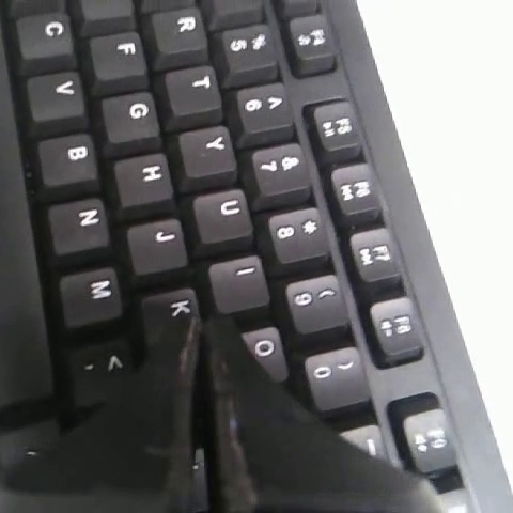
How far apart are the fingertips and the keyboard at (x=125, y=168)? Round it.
6 cm
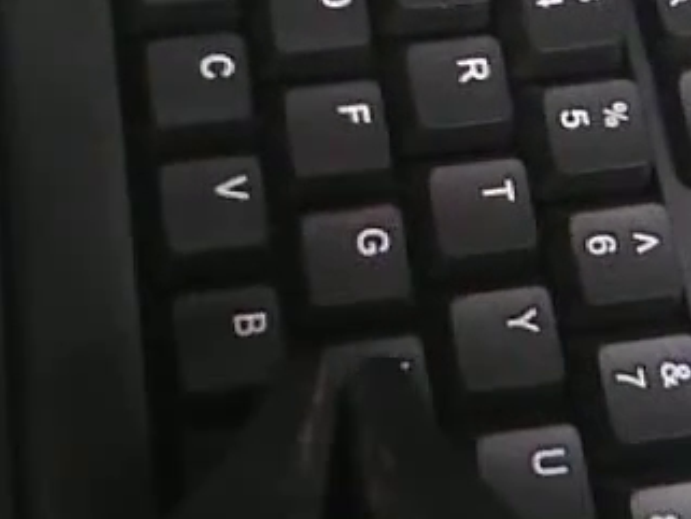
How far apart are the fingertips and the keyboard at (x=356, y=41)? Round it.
7 cm
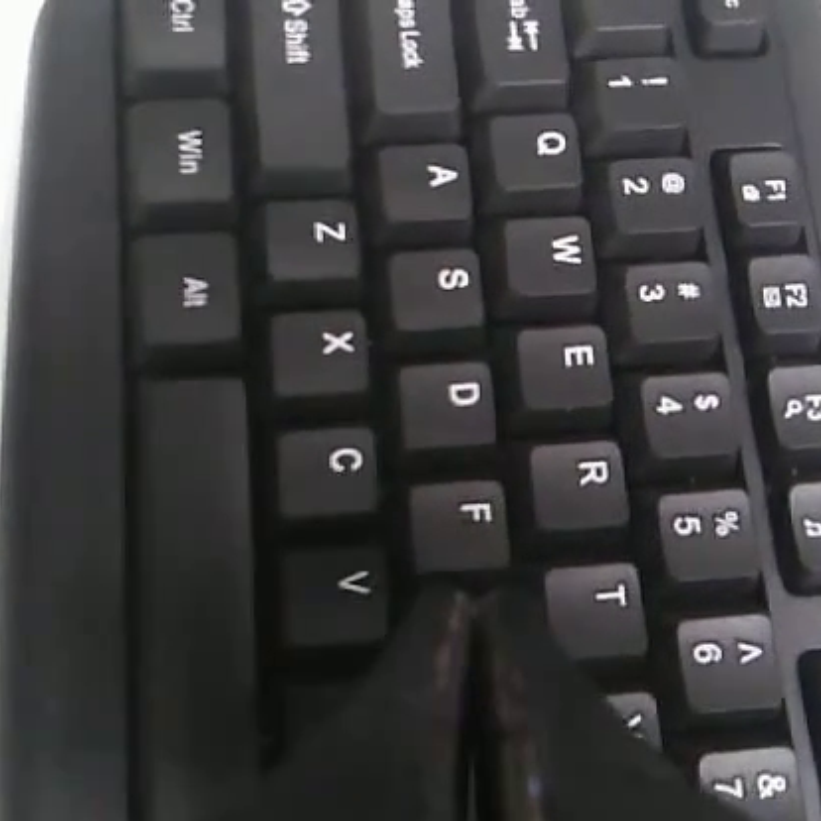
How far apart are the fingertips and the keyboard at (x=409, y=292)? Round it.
7 cm
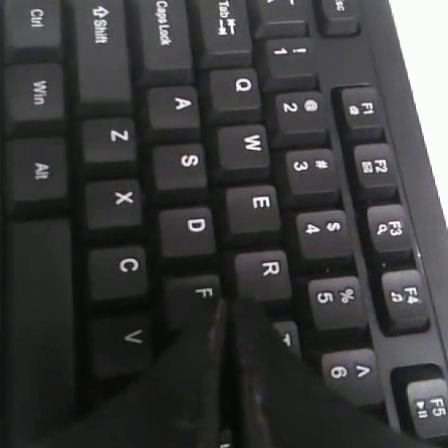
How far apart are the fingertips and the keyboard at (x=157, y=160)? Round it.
6 cm
